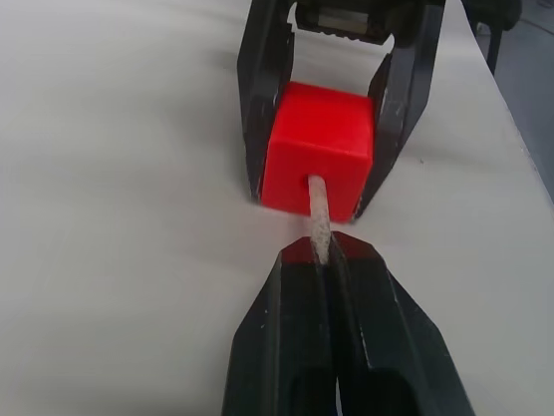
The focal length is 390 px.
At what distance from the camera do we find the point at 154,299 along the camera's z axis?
97 mm

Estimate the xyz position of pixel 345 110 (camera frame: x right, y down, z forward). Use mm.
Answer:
(20, -29, 117)

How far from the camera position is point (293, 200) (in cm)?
11.7

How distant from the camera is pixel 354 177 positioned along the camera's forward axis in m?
0.11

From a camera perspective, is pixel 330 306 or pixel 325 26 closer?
pixel 330 306

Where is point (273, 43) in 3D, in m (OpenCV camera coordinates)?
(-0.001, -0.048, 0.116)

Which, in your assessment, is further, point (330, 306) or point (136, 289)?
point (136, 289)

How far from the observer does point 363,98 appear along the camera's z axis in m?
0.12

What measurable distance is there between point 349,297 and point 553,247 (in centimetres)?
9.4

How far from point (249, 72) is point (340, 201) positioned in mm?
46

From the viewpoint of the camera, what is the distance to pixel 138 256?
0.340 ft

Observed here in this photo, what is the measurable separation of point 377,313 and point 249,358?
21 mm

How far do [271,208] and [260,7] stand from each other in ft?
0.20

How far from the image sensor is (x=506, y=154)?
0.15m

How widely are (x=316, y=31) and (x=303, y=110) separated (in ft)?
0.12

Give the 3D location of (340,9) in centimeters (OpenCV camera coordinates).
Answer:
(2.0, -6.3, 12.5)

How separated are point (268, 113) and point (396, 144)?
0.122 feet

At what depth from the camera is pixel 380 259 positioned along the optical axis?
74 mm

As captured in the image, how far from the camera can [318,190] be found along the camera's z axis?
10.6 cm

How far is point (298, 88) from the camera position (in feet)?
0.40

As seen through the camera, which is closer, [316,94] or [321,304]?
[321,304]
